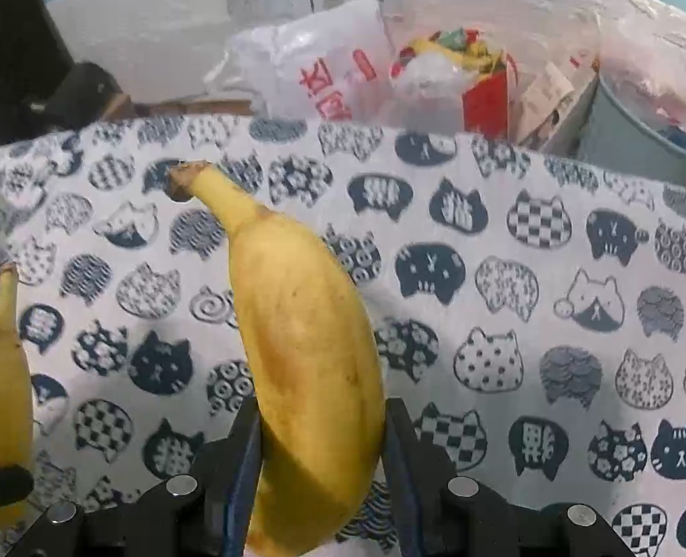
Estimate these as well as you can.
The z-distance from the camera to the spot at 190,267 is 23.7 centimeters.
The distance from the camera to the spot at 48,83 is 73.2 centimeters.
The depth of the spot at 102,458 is 17.8 centimeters.
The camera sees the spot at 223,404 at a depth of 19.7 centimeters.
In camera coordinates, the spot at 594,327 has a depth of 20.4 centimeters.
